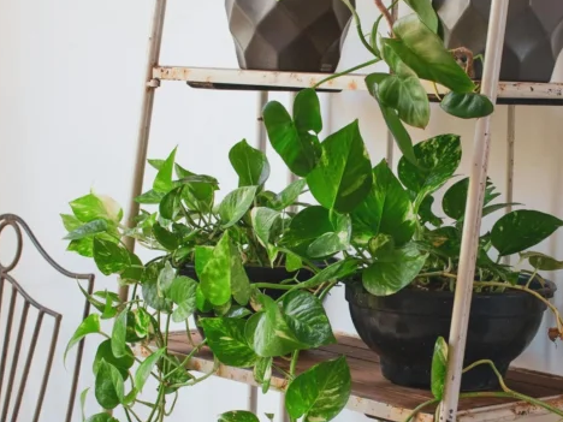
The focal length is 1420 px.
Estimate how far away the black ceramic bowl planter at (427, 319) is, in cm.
145.8
